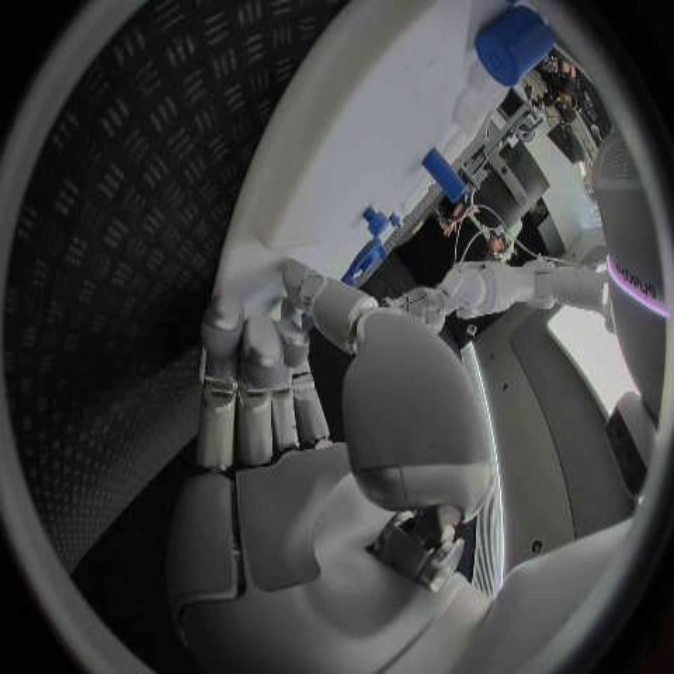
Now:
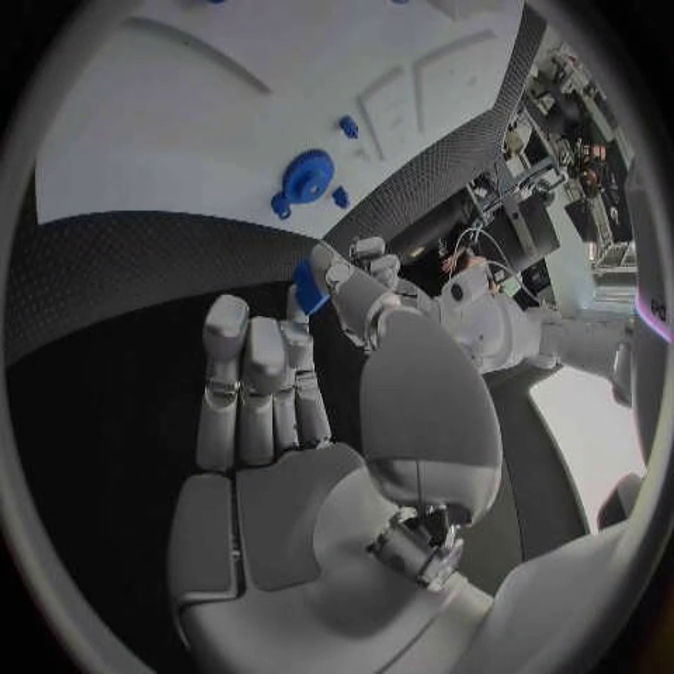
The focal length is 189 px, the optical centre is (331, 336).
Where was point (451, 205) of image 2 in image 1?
hidden
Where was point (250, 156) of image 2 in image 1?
[339, 266]
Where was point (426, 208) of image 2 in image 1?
[427, 205]
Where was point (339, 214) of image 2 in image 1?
hidden
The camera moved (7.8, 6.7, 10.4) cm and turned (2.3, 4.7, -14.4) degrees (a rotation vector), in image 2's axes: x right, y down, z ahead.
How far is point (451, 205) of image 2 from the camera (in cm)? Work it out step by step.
Same point in image 1: hidden, so can't triangulate
Depth by eye ≈ 106.1 cm
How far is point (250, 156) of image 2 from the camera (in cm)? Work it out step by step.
Same point in image 1: (339, 266)
Lens distortion: too large to triangulate
Depth by eye ≈ 12.7 cm
